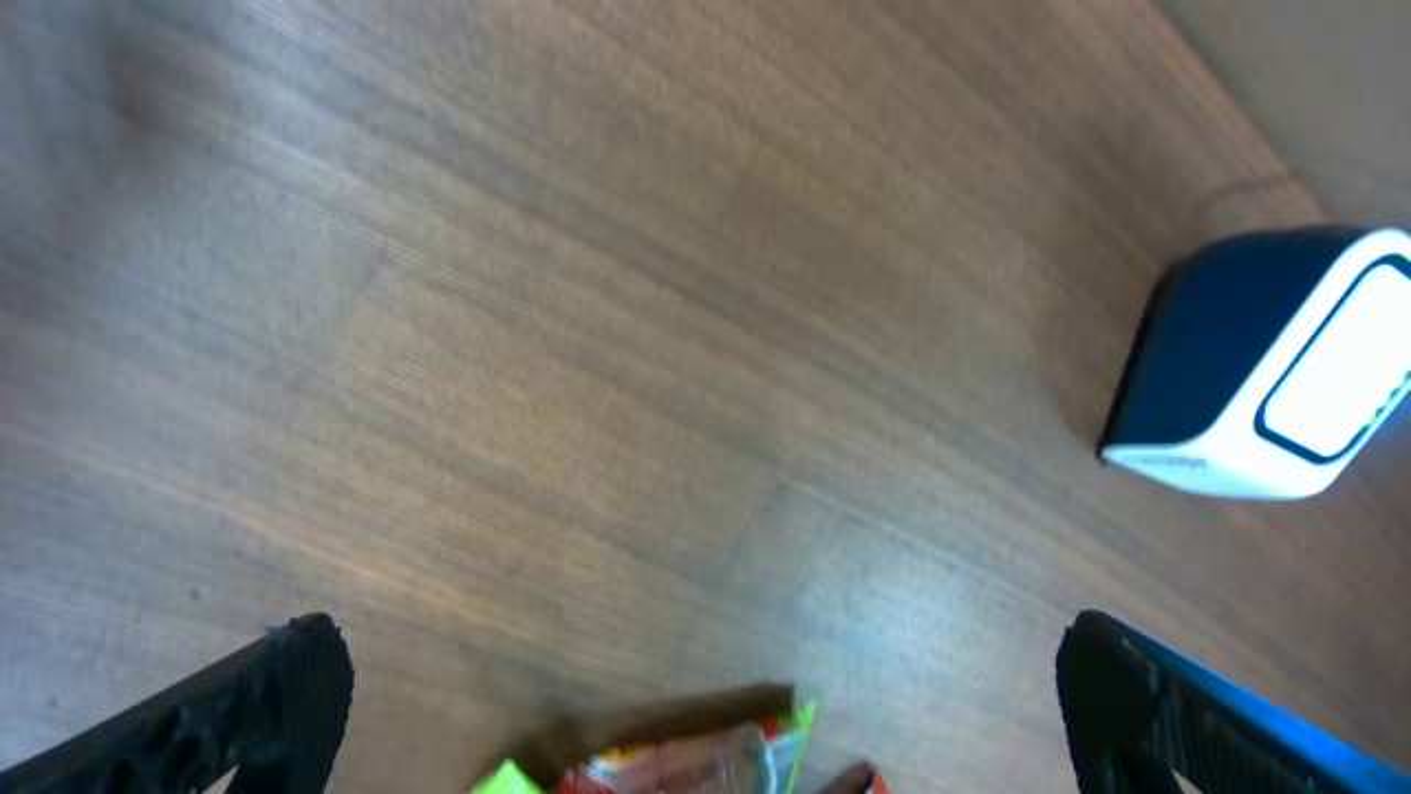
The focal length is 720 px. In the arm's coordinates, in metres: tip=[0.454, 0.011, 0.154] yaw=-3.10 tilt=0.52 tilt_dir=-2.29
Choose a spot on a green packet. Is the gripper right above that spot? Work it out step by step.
Green packet: pixel (785, 735)
Where the gripper would land: (527, 453)
Offset right in the image: about 0.095 m
Offset up in the image: about -0.114 m
Image right, in the arm's axes = (cos(yaw), sin(yaw)) = (cos(-3.10), sin(-3.10)) = (-0.999, -0.042)
Image up, in the arm's axes = (-sin(yaw), cos(yaw)) = (0.042, -0.999)
Move = offset right * image right + offset up * image up = 0.095 * (-0.999, -0.042) + (-0.114) * (0.042, -0.999) = (-0.100, 0.110) m
Target = tip + move = (0.454, 0.011) + (-0.100, 0.110) = (0.354, 0.121) m
Length of the move = sqrt((-0.100)^2 + 0.110^2) = 0.149 m
Lined up (within 0.02 m)? 0.149 >= 0.02, so no
